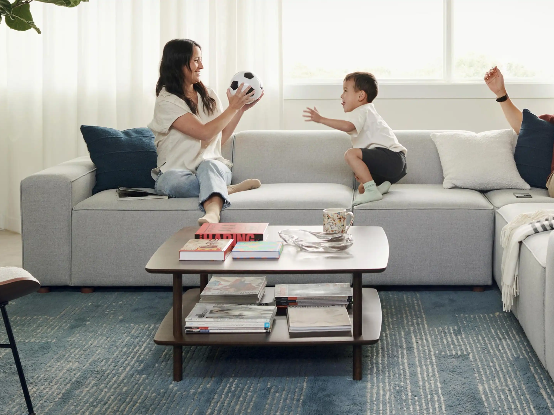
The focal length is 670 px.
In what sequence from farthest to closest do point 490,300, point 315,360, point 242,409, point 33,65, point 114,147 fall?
point 33,65, point 114,147, point 490,300, point 315,360, point 242,409

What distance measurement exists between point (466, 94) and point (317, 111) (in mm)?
1098

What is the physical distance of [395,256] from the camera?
2.94 metres

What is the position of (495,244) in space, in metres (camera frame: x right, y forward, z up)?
(0.95, 2.92, -0.16)

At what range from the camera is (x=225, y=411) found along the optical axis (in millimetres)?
1851

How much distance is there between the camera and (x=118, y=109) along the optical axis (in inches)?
171

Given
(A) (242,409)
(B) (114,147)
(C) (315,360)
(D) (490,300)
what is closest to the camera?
(A) (242,409)

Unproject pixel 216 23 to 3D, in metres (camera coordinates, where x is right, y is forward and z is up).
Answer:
(-0.38, 4.22, 1.15)

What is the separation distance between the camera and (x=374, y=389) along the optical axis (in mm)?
1983

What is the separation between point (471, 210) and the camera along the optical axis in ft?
9.58

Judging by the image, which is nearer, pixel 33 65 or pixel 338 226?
pixel 338 226

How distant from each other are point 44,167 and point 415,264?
2695 mm

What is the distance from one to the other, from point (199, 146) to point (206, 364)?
140 cm

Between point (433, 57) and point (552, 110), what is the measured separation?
83cm

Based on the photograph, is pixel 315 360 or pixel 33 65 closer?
pixel 315 360

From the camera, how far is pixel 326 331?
82.7 inches

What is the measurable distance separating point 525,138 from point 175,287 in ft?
7.05

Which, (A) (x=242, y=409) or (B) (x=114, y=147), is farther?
(B) (x=114, y=147)

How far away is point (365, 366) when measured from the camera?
2.16m

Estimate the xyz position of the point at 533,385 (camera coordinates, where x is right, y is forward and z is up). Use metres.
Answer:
(0.76, 1.99, -0.53)

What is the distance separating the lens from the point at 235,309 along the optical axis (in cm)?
220

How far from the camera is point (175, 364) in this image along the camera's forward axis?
206 cm

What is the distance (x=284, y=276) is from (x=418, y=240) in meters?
0.61
